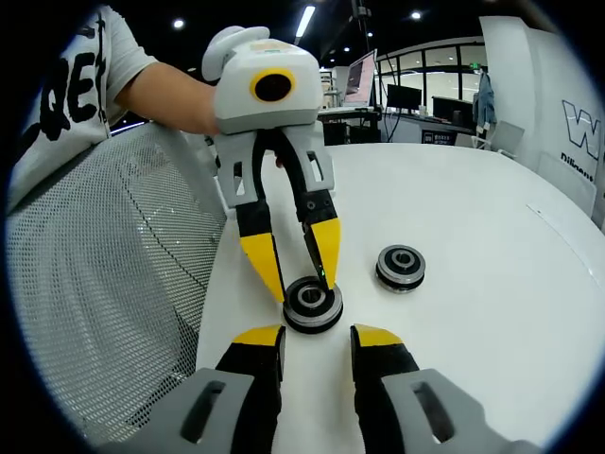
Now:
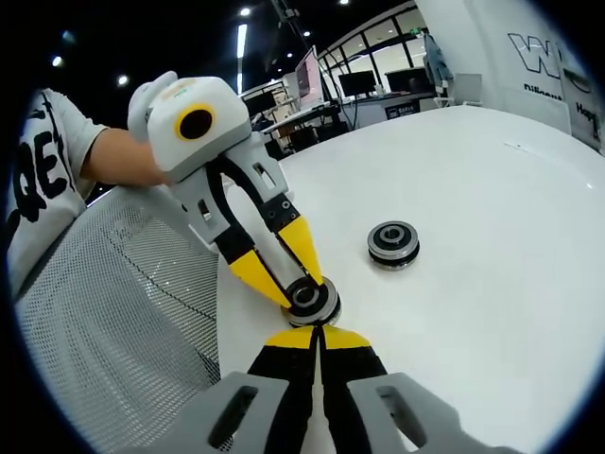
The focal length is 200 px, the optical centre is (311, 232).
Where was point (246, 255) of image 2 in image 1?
[262, 235]
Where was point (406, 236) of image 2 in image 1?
[414, 265]
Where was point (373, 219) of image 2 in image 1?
[388, 238]
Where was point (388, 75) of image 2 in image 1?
[434, 99]
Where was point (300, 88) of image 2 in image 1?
[348, 85]
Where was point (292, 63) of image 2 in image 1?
[347, 58]
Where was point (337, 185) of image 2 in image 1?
[360, 192]
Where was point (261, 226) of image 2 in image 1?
[276, 208]
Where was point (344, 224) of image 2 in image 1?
[358, 233]
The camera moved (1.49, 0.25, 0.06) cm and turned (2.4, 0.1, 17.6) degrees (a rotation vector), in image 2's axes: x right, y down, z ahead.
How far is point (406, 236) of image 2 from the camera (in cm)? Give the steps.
Same point in image 1: (414, 265)
Lens distortion: too large to triangulate
Depth by eye ~ 14.4 cm
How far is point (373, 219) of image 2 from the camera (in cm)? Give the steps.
Same point in image 1: (388, 238)
Lens distortion: small
Corrected for the turn = (388, 238) rotated by (-2.4, -0.1, -17.6) degrees = (387, 223)
Shift in x = 387 - 373 = 14 px
Pixels from centre = 387 - 311 = 76 px
Depth = (focal length * move right - pixels from centre * move ahead) / shift = (200 * 1.49 - 76 * 0.06) / 14 = (298 - 4.56) / 14 = 293.44 / 14 = 21.0 cm
